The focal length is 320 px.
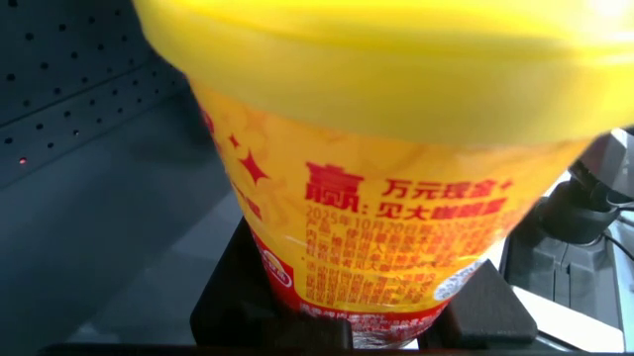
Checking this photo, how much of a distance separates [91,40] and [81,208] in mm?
151

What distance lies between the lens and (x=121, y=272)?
27.2 cm

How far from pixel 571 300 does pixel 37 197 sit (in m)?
0.61

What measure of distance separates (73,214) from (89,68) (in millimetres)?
134

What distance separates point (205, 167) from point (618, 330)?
0.54 m

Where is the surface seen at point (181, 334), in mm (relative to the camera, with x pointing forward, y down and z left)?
(255, 120, 107)

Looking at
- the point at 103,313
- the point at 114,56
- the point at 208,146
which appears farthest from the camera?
the point at 208,146

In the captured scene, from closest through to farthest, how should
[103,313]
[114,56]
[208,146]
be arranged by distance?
[103,313] < [114,56] < [208,146]

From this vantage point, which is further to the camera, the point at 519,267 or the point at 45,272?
the point at 519,267

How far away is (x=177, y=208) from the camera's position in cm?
32.3

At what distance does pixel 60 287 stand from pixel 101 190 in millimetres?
96

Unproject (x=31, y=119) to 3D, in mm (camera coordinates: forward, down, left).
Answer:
(278, -55, 247)

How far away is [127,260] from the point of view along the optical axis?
27.9cm

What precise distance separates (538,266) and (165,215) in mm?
474

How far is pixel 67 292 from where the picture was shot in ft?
0.83

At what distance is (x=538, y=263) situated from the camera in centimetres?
44.5

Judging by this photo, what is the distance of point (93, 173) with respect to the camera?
32.0 cm

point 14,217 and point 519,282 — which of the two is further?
point 519,282

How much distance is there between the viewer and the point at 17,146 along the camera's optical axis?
0.28 m

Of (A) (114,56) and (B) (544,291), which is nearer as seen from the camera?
(A) (114,56)

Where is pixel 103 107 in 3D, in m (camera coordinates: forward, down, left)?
(0.330, -0.077, 0.219)

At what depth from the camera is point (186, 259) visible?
29.3cm

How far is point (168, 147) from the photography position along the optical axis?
365 mm
